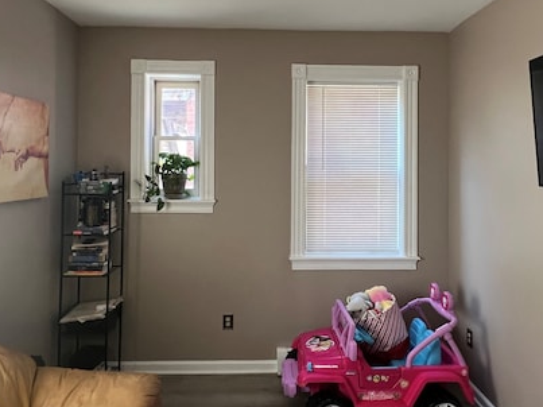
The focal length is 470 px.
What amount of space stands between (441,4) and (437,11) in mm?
134

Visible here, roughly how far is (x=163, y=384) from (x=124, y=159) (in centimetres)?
165

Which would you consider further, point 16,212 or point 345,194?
point 345,194

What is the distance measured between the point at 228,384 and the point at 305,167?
1661mm

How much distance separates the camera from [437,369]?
2.83 meters

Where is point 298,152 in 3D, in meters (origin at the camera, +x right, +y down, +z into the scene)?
(0.21, -0.39, 3.54)

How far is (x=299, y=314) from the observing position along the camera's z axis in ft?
12.0

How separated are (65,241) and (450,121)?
2965mm

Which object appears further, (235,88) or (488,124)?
(235,88)

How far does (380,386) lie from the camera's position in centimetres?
285

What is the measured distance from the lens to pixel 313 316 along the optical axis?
364 centimetres

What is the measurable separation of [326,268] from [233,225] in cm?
78

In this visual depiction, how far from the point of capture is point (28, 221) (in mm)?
2864

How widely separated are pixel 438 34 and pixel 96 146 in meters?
2.75

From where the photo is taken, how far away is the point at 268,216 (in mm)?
3588

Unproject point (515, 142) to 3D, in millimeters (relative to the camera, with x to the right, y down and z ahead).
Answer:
(1379, -349, 2570)

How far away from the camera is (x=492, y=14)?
2.77m

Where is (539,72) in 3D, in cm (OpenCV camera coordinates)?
(125, -61, 208)

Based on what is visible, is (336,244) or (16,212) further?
(336,244)

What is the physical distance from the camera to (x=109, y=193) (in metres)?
3.17

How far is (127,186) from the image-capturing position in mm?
3538
